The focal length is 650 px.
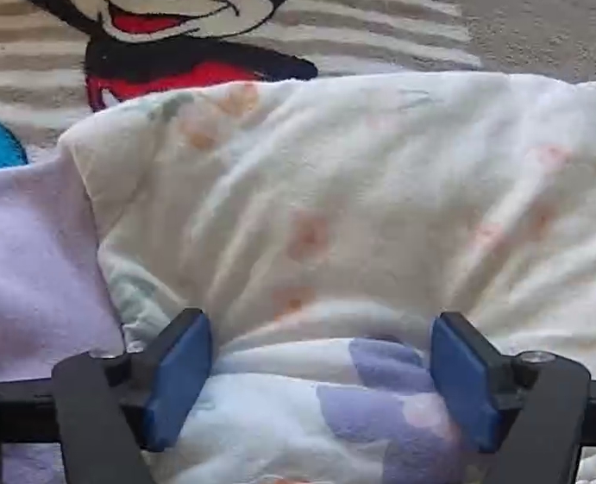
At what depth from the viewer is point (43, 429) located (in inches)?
3.71

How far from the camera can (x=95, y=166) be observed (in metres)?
0.162

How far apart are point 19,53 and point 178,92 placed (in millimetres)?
113

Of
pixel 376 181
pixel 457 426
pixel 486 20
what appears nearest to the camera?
pixel 457 426

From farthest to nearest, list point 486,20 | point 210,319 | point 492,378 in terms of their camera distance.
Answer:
point 486,20 > point 210,319 > point 492,378

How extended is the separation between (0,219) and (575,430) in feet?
0.442

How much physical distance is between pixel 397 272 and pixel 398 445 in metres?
0.048

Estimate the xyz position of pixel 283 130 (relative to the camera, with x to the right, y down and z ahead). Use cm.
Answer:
(-0.4, -3.0, 17.5)

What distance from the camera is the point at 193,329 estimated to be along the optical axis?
0.432 feet

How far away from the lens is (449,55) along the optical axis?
0.912 ft

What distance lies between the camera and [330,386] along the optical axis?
0.135 metres

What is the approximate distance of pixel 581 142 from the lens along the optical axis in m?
0.196

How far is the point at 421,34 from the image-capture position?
0.943 feet

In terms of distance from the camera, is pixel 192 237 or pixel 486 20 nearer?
pixel 192 237

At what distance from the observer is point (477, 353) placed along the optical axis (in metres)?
0.115

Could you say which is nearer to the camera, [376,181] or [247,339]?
[247,339]

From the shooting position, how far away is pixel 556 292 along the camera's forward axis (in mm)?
161

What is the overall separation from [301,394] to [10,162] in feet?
0.434

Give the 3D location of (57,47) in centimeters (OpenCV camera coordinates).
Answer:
(-10.2, -8.0, 24.9)

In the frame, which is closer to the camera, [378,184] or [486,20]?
[378,184]

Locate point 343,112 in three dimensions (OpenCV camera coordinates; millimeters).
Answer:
(13, -37, 182)

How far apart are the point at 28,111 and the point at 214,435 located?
153 millimetres
